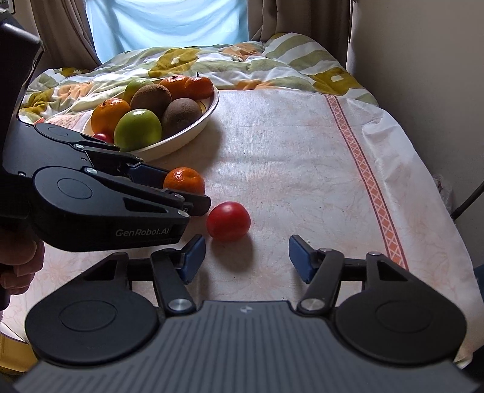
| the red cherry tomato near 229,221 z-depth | 16.3 cm |
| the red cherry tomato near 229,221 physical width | 3.3 cm |
